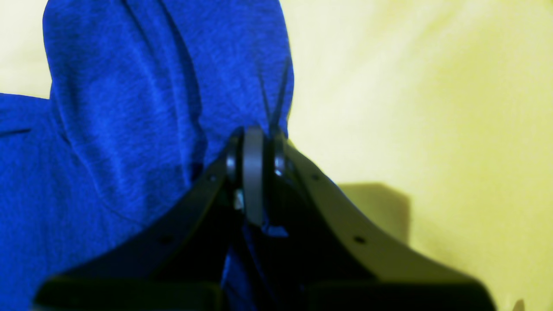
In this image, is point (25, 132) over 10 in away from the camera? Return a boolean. False
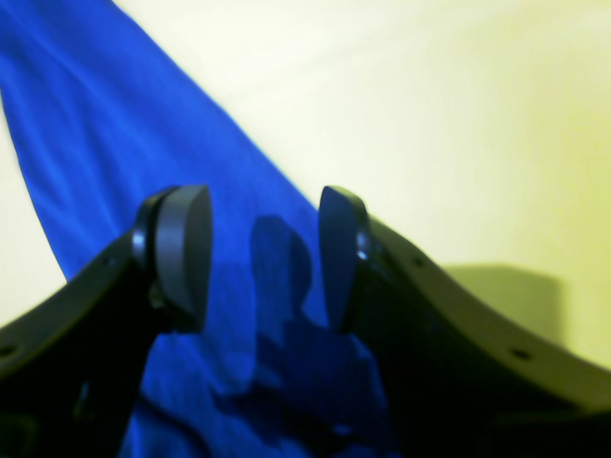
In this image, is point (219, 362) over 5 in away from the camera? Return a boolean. True
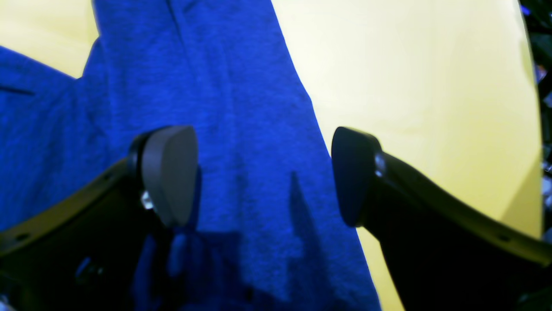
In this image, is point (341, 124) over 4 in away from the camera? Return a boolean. True
